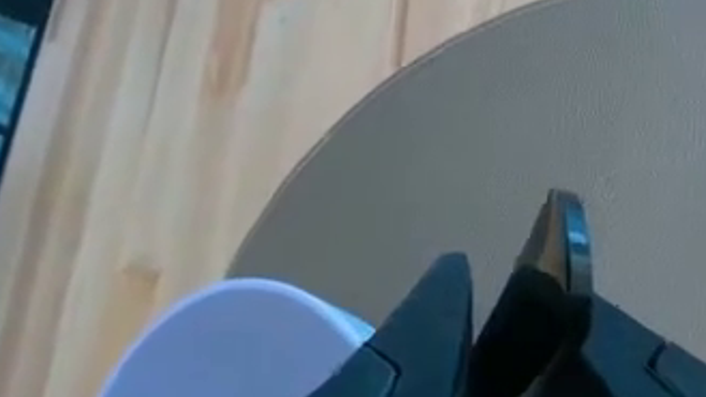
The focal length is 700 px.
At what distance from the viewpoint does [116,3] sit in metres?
0.506

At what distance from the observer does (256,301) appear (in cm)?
20.5

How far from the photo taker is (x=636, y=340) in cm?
7.5

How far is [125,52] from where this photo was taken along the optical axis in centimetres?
47.3

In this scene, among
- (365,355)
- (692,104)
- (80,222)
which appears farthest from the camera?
(80,222)

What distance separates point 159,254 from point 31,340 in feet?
0.409

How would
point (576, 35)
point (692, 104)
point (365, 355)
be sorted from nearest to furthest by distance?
1. point (365, 355)
2. point (692, 104)
3. point (576, 35)

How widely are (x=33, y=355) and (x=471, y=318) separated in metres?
0.411

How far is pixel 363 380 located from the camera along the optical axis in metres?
0.069

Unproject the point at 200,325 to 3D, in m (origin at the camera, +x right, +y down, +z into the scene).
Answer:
(-0.045, 0.038, 0.218)

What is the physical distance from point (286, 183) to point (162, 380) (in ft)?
0.392

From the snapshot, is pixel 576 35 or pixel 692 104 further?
pixel 576 35

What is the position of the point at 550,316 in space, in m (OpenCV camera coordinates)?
(0.024, 0.014, 0.084)

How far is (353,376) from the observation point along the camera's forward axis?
69mm

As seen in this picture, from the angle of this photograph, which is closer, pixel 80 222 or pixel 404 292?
pixel 404 292

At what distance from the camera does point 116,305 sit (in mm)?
391

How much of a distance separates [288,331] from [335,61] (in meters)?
0.158

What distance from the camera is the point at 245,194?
343 millimetres

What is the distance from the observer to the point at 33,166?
0.518m

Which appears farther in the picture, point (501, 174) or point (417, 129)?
point (417, 129)

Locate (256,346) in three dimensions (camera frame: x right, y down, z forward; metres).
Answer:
(-0.028, 0.044, 0.218)

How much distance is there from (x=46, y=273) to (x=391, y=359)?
16.93 inches

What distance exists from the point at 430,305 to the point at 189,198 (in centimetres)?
30.2
